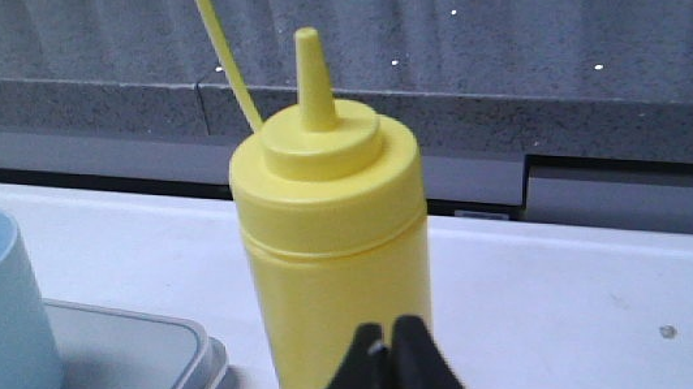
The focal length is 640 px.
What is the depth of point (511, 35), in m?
0.48
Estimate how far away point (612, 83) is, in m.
0.40
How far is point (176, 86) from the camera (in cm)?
44.7
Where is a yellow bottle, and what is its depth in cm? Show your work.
Position in the image: (327, 185)
Edges: (243, 240), (424, 195)
Size in pixels = sqrt((424 - 243)^2 + (240 - 195)^2) = 187 px
Actual size: about 5.8 cm
Distance = focal length * actual size / size in pixels = 640 * 5.8 / 187 = 19.9 cm
